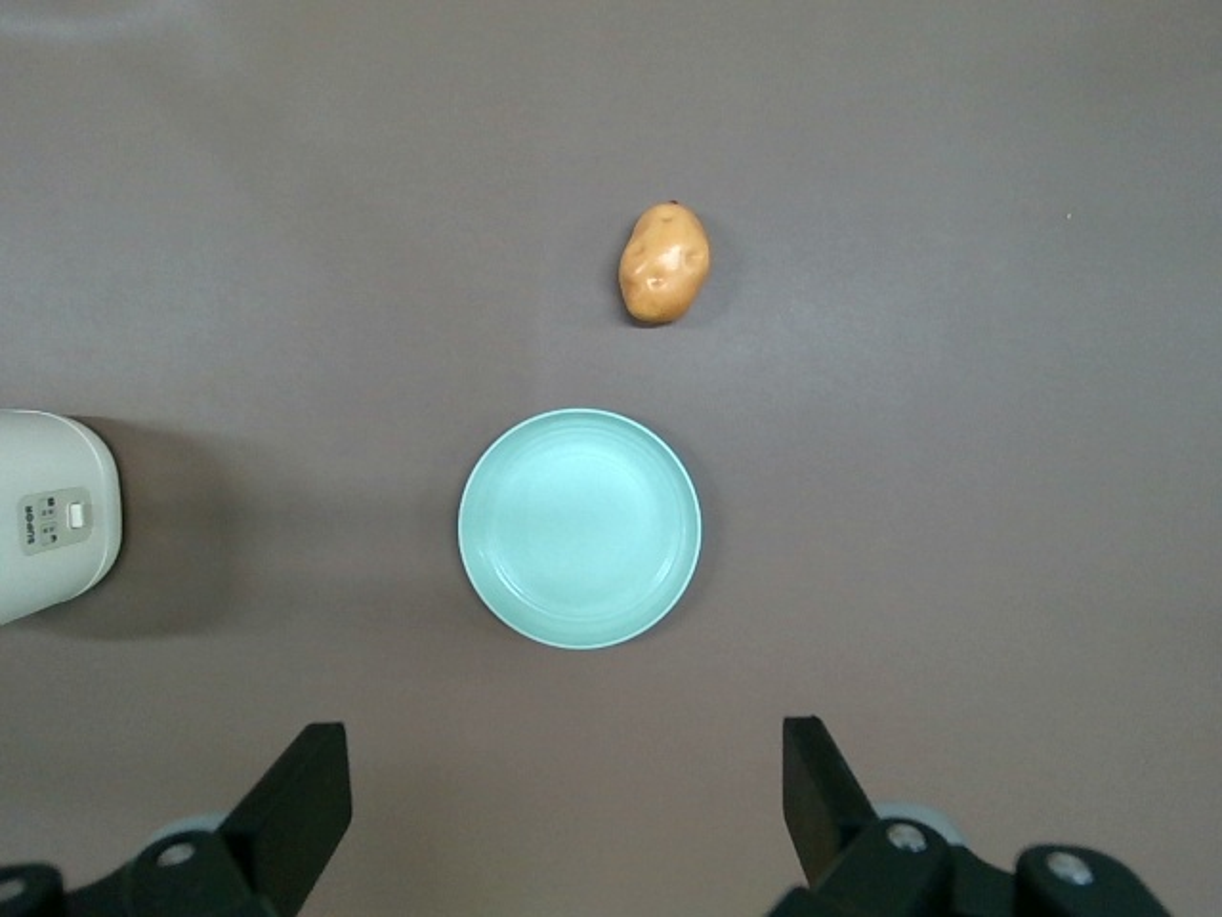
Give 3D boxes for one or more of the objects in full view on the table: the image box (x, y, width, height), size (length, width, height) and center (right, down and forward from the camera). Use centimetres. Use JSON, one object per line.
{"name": "turquoise plate", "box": [458, 409, 243, 241], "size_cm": [19.3, 19.2, 2.1], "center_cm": [-2.5, 5.9, 61.3]}

